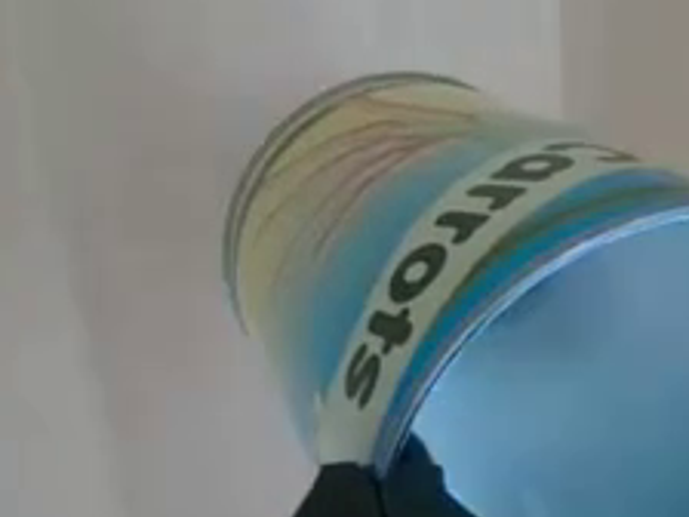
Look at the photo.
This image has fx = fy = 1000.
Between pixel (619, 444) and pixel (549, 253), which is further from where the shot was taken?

That's pixel (619, 444).

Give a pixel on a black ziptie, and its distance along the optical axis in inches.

This photo doesn't show any black ziptie.

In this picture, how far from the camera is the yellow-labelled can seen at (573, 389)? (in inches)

Maybe 5.3 inches.

